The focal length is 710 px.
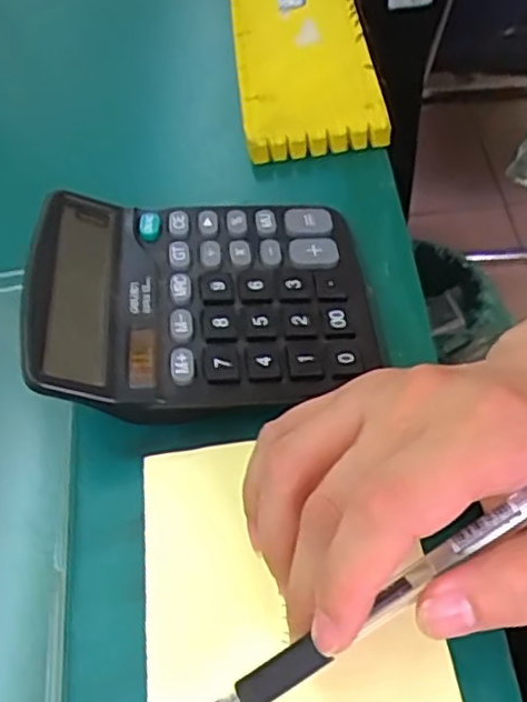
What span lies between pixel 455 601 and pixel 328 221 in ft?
0.67

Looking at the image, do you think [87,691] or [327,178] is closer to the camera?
[87,691]

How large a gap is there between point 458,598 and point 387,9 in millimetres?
739

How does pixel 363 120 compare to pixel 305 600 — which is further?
pixel 363 120

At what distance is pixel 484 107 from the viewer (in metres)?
1.61

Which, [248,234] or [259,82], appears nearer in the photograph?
[248,234]

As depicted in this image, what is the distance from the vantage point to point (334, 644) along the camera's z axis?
0.20 metres

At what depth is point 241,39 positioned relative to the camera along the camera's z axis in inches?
18.23

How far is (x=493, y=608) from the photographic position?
0.651ft

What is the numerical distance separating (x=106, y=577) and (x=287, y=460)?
92mm

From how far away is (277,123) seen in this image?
1.338ft

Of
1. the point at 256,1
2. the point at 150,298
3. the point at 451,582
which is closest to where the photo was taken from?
the point at 451,582

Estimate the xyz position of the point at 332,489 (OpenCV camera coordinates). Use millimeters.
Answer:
(21, 41, 211)

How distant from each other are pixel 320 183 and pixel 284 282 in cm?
10.3

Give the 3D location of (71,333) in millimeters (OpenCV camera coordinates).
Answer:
(-81, -7, 300)

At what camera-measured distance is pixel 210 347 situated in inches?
11.74

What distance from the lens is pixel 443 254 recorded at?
3.444 ft

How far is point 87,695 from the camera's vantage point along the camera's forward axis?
9.32 inches

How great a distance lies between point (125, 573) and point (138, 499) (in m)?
0.03

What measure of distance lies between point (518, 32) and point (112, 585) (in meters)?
1.06

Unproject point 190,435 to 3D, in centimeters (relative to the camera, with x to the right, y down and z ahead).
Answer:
(-3.0, 3.5, 29.1)

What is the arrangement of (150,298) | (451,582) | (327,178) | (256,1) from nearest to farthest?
(451,582)
(150,298)
(327,178)
(256,1)

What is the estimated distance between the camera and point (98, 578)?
0.863 feet
